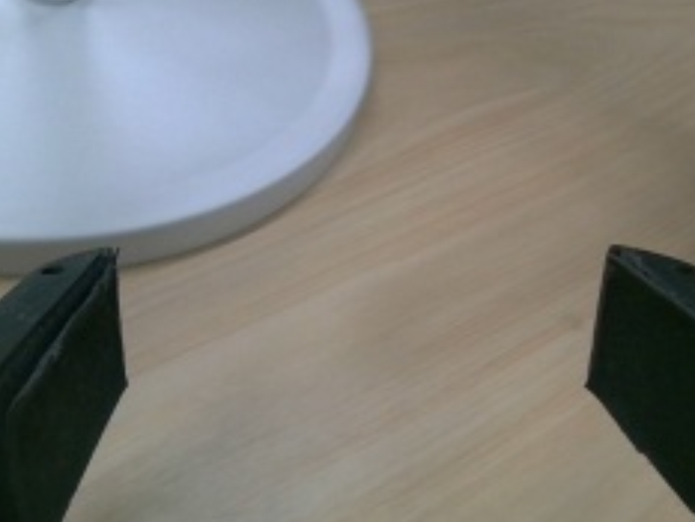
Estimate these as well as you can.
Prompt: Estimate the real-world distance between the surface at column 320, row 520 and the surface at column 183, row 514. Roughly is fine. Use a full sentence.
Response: The real-world distance between the surface at column 320, row 520 and the surface at column 183, row 514 is approximately 3 centimeters.

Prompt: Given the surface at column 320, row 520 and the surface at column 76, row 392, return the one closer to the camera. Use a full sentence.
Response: Of the surface at column 76, row 392 and the surface at column 320, row 520, the one nearer the lens is the surface at column 76, row 392.

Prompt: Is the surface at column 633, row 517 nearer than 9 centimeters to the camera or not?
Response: no

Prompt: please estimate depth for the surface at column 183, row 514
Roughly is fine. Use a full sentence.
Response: The surface at column 183, row 514 sits 12 centimeters from the camera.

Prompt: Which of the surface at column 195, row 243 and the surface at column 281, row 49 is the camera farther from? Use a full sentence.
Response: Checking the surface at column 195, row 243 against the surface at column 281, row 49, the farther from the camera turns out to be the surface at column 281, row 49.

